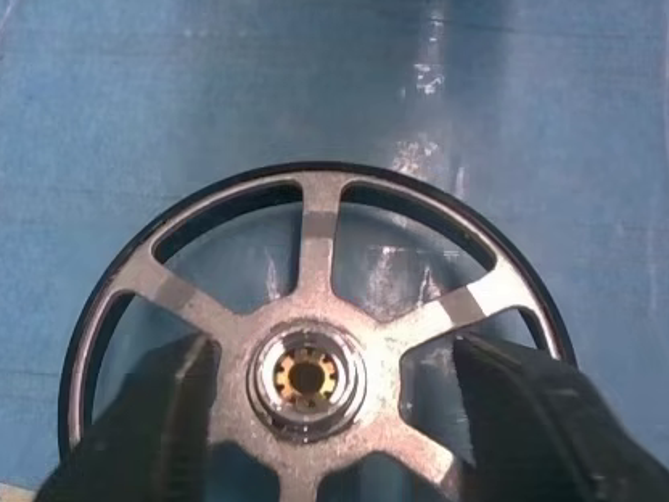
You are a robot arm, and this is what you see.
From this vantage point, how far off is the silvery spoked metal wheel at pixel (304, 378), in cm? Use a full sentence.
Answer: The z-distance from the camera to the silvery spoked metal wheel at pixel (304, 378) is 10.9 cm.
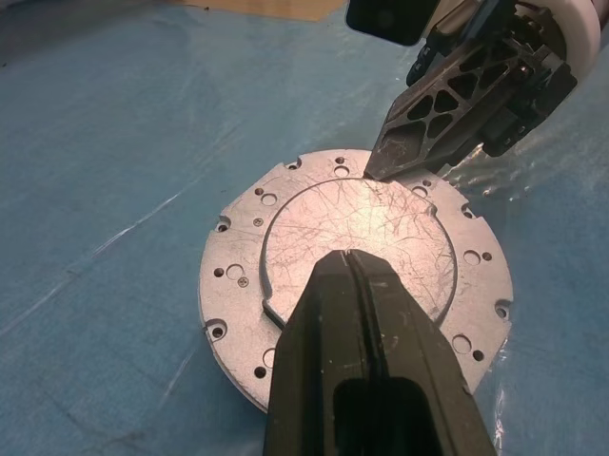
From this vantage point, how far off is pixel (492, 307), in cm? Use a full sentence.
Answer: The z-distance from the camera to pixel (492, 307) is 10.5 cm.
